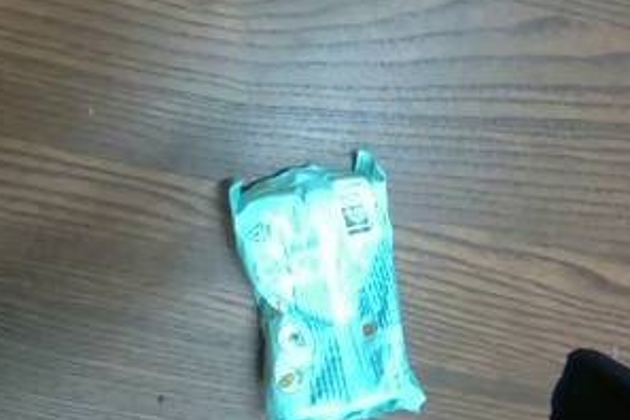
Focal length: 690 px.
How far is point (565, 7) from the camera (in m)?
0.357
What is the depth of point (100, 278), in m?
0.336
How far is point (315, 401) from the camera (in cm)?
31.2
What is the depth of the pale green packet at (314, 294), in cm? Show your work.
Real size ≈ 6.6 cm
Edge pixels: (258, 305), (396, 280)
Apparent size = √((396 − 258)² + (305 − 280)²) = 140 px
Depth = focal length × real size / apparent size = 690 × 6.6 / 140 = 32.5 cm
